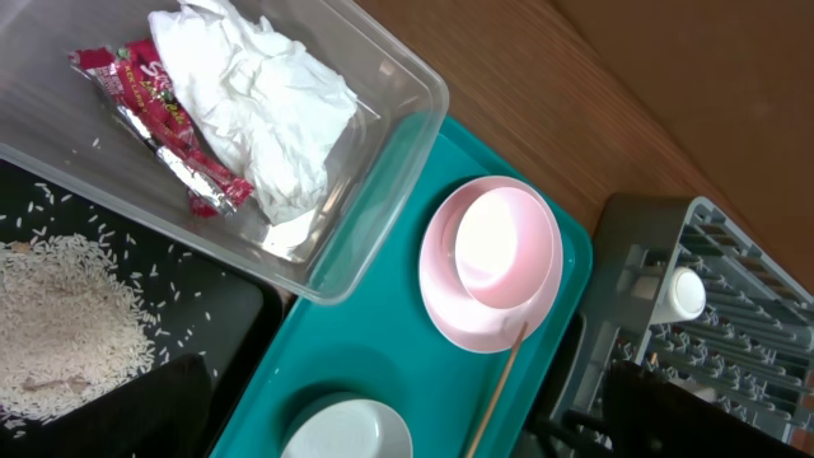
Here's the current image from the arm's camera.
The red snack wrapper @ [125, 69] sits 29.2cm from the gripper's fingertips.
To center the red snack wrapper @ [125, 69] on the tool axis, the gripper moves 18.8cm to the left and 4.9cm up.
